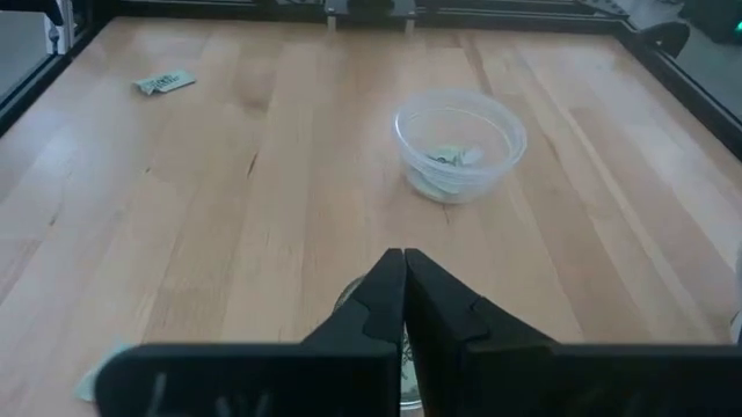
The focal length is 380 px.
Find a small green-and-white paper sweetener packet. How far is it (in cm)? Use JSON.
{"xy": [160, 82], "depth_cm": 40.7}
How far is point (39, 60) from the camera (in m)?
0.419
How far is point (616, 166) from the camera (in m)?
0.363
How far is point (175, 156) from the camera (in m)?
0.336
